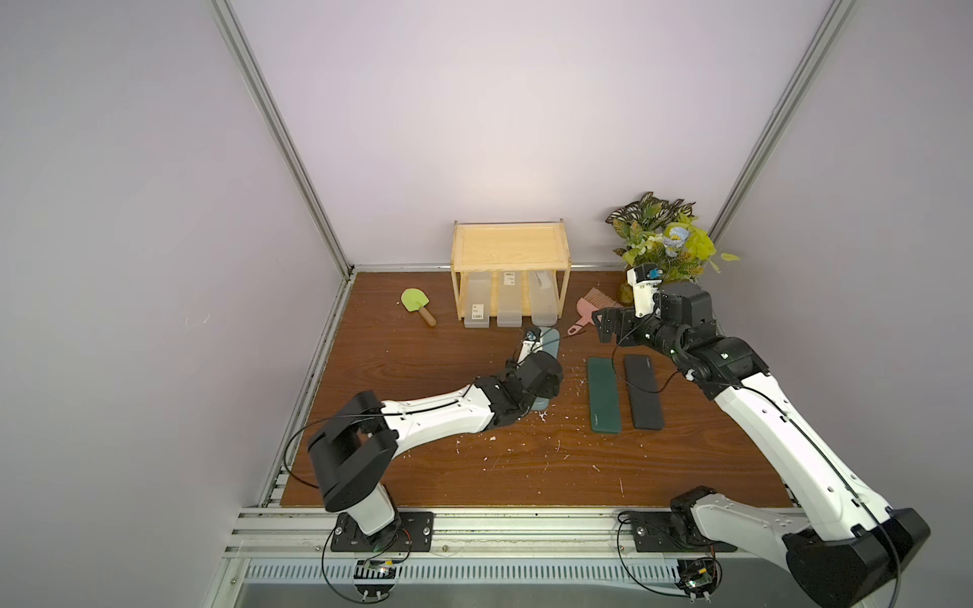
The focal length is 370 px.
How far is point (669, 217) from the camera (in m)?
0.989
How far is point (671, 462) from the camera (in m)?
0.834
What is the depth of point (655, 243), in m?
0.961
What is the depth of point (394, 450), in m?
0.438
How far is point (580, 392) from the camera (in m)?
0.947
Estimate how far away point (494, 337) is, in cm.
106.0
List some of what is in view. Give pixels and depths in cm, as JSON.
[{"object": "clear rounded pencil case", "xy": [543, 285], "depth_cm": 114.6}, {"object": "dark green pencil case", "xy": [604, 402], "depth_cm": 90.3}, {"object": "clear middle pencil case", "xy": [509, 285], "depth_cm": 113.4}]
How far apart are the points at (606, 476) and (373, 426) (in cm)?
57.3
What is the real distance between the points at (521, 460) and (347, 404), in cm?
49.8
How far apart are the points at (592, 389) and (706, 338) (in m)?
0.434
